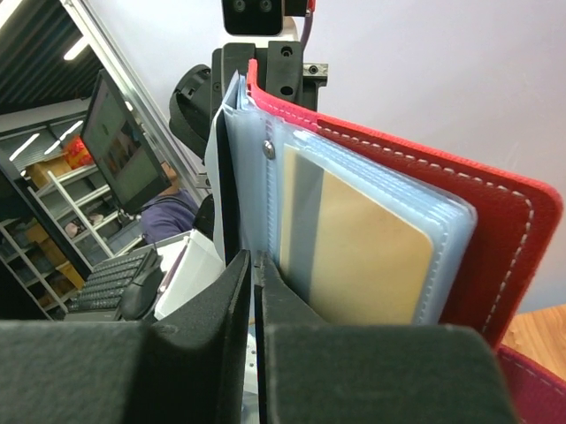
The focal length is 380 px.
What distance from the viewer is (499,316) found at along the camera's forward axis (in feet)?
0.27

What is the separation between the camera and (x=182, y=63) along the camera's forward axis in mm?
669

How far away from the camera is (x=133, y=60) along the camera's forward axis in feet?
2.27

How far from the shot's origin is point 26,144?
3.99 metres

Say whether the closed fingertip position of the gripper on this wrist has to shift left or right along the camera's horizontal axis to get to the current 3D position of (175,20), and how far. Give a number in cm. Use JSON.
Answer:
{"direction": "left", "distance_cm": 17.3}

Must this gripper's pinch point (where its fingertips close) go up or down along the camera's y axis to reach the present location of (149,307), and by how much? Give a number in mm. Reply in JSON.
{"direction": "down", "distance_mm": 126}

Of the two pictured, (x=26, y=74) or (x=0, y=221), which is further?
(x=0, y=221)

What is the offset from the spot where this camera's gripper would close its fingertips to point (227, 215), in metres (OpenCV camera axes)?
(-0.011, -0.017, 0.003)

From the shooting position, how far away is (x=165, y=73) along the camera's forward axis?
685 mm

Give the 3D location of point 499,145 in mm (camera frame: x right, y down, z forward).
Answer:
(327, -101, 584)

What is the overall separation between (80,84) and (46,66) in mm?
735

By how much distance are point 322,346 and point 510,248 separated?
0.06m

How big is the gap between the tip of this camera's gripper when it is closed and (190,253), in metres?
0.29

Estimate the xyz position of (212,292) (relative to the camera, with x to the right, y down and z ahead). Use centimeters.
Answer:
(-1.8, 2.1, 9.7)

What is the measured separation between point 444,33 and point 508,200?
1.865 ft

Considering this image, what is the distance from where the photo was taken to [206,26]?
0.63 meters

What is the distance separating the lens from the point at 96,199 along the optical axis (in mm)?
4136

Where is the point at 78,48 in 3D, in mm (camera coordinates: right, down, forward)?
(-1996, -1598, 3598)

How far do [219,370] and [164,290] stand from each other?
0.46 meters

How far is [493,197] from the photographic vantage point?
0.07 metres

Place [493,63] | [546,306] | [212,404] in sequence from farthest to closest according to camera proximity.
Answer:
[546,306], [493,63], [212,404]

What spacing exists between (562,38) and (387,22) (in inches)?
8.91

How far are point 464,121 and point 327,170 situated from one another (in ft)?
1.86

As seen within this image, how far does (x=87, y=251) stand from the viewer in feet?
13.24

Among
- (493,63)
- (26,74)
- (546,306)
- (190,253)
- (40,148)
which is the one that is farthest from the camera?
(40,148)

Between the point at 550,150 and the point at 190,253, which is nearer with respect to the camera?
the point at 190,253

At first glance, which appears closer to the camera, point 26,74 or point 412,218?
point 412,218
